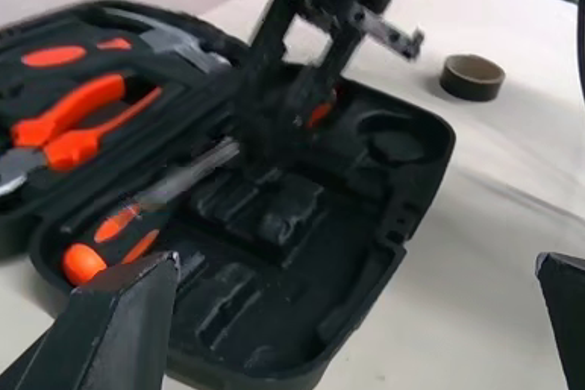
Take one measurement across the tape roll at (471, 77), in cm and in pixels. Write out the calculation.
True size ≈ 4.3 cm
Edges: (443, 69), (499, 86)
Size in the image = sqrt((499 - 443)^2 + (86 - 69)^2) = 59 px
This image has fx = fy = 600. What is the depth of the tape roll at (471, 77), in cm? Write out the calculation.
Distance from the camera = focal length * true size / size in the image = 600 * 4.3 / 59 = 43.7 cm
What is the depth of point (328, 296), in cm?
25.6
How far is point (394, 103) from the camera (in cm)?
38.1
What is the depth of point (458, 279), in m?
0.297
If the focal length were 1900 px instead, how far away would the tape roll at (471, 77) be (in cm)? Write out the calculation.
Distance from the camera = focal length * true size / size in the image = 1900 * 4.3 / 59 = 138.5 cm
